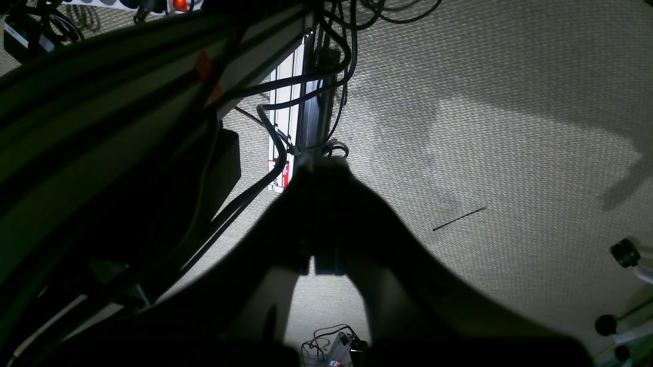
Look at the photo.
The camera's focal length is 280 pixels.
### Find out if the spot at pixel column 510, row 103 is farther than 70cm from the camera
no

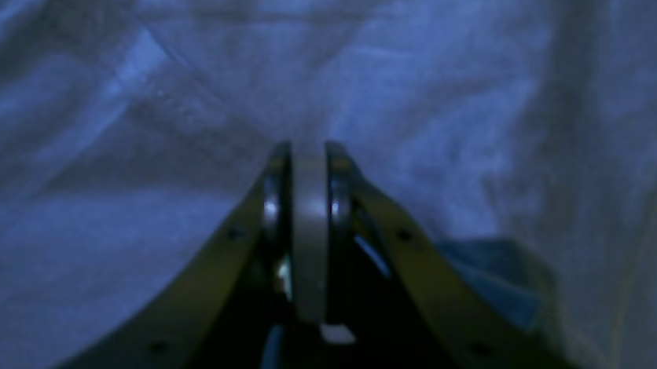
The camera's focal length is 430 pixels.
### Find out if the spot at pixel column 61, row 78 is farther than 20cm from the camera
no

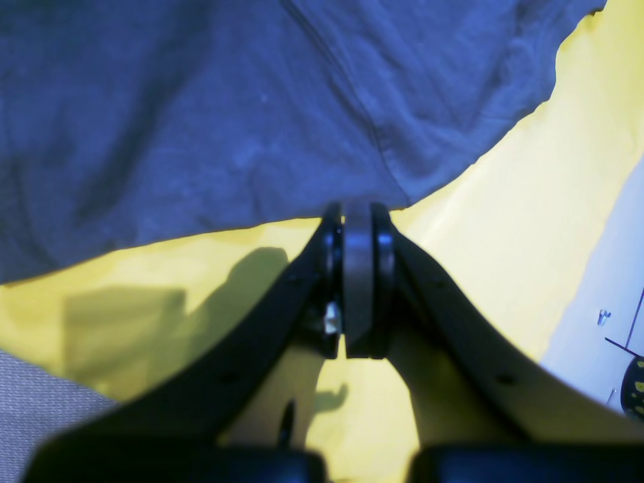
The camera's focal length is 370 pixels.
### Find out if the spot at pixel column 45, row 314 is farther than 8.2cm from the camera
yes

